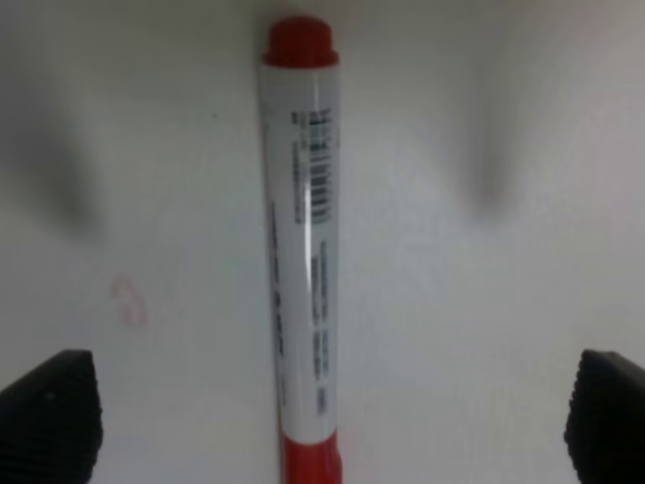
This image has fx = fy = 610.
Range to the spot at column 33, row 195? Tell me briefly. -> Close to 13.5 centimeters.
Between the spot at column 561, row 365 and the marker at column 303, row 252, which is at greater depth? Tell me briefly. -> Farther: the spot at column 561, row 365
How far away does the spot at column 20, row 176 sit from the point where this was shot? Tell me briefly. -> Approximately 13.3 centimeters.
Looking at this photo, is the spot at column 511, row 195 or the spot at column 206, row 436 farther from where the picture was taken? Tell me briefly. -> The spot at column 206, row 436.
Tell me the distance between the spot at column 33, row 195 and the marker at column 303, row 252. Tell me briefly. -> Approximately 6.1 centimeters.
Calculate the distance from the spot at column 511, row 195 to the spot at column 496, row 236. Answer in a sentence. -> That's roughly 1.1 centimeters.
Q: distance between the spot at column 272, row 303 and the spot at column 206, row 436? Answer in a sentence. -> They're about 4.7 centimeters apart.
